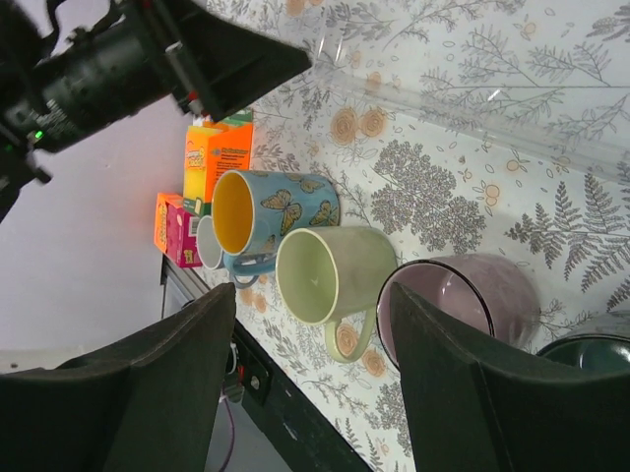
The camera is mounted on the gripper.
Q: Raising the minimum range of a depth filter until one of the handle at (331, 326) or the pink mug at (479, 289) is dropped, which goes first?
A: the pink mug
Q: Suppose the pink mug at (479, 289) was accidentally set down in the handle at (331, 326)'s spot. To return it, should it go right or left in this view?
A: right
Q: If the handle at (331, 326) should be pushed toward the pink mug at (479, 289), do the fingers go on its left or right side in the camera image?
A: left
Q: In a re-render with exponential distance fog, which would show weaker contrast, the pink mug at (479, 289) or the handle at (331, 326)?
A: the handle
